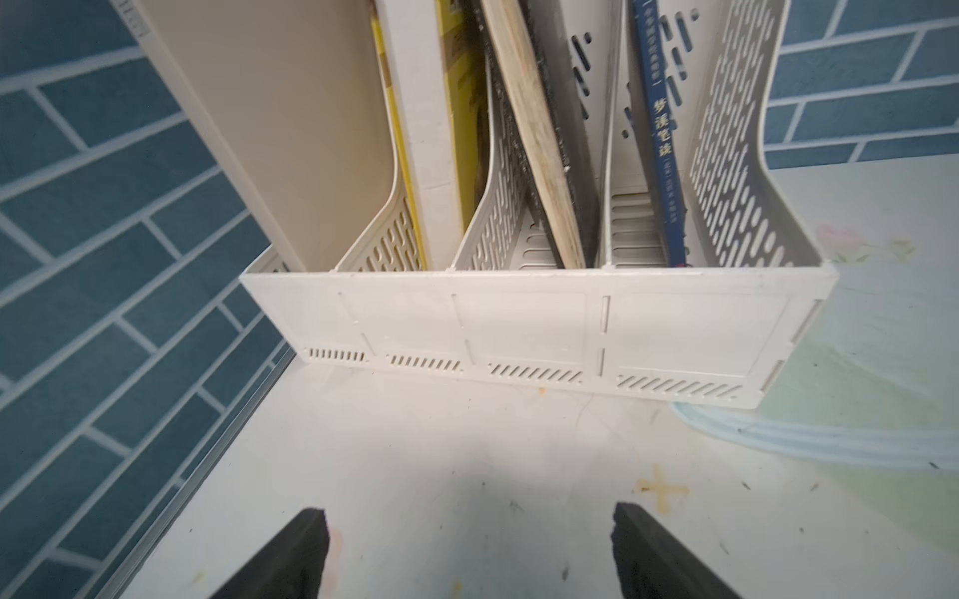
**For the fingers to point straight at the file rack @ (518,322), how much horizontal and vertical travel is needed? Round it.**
Right: 3 cm and up: 0 cm.

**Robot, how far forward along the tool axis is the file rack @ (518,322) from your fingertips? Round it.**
About 11 cm.

